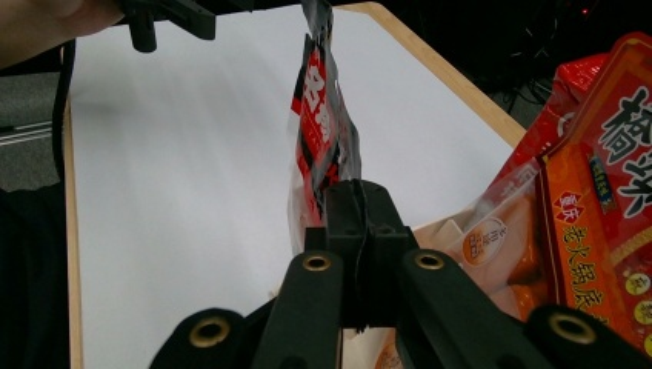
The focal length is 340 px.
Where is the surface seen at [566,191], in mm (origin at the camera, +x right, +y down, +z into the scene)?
(131, 4, 180)

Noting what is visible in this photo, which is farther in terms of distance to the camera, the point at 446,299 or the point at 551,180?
the point at 551,180

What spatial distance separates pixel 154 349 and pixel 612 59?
352 mm

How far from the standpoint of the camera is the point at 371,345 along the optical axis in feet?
0.890

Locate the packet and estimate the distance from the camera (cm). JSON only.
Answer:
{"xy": [323, 131], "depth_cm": 13.3}

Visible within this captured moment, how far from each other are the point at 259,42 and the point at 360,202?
518 mm

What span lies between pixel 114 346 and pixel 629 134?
35.8 centimetres

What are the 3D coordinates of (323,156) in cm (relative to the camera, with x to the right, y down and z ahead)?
(-0.1, -1.1, 13.6)

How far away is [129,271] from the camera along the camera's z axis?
0.970 feet

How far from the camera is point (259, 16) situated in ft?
1.962

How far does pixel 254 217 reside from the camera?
341mm

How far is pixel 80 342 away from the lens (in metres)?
0.259

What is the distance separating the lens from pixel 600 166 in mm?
170

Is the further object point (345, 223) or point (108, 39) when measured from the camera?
point (108, 39)

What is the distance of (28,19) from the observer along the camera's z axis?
0.977ft

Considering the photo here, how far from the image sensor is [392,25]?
638 mm

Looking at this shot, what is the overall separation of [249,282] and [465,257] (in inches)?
7.19

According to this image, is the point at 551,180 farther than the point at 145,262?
No
